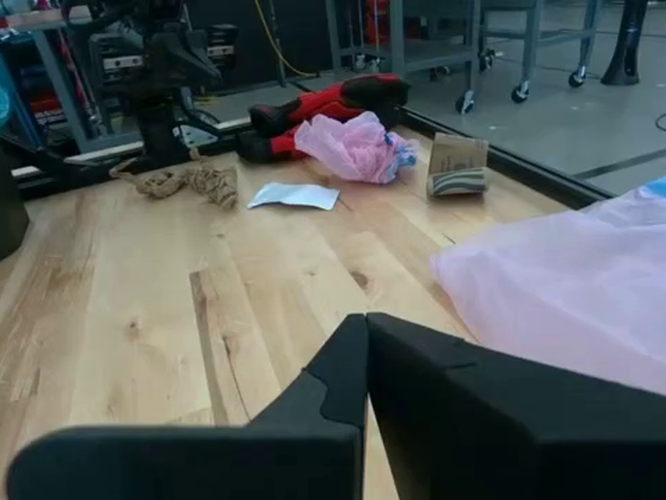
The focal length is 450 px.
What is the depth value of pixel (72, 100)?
The depth is 232.7 cm.
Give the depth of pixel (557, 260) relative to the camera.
Roughly 30.4 cm from the viewpoint.
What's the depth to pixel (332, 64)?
Maybe 459.0 cm.
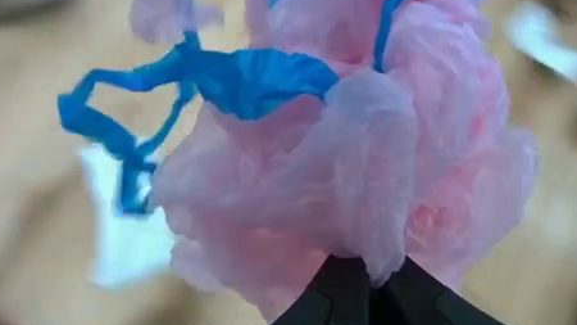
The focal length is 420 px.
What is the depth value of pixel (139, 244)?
The depth is 33.2 cm.
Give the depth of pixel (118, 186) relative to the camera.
Roughly 33.1 cm from the viewpoint.
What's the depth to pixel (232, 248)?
Maybe 11.6 cm.
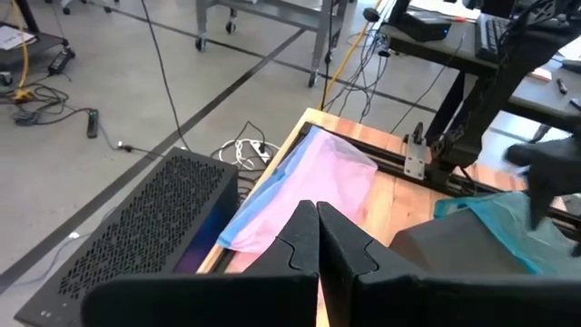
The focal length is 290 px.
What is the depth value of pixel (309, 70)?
The depth is 293.1 cm.
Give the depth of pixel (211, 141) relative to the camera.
Roughly 196.3 cm from the viewpoint.
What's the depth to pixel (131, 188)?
Maybe 160.1 cm.
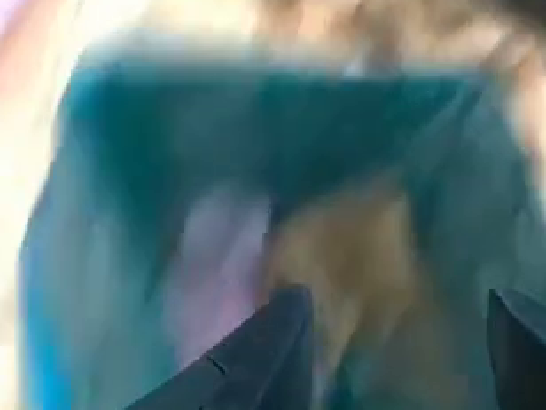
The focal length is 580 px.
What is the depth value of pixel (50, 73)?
The depth is 44.2 cm.
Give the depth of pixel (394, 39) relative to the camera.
Roughly 57.2 cm from the viewpoint.
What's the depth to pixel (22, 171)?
Maybe 41.0 cm.
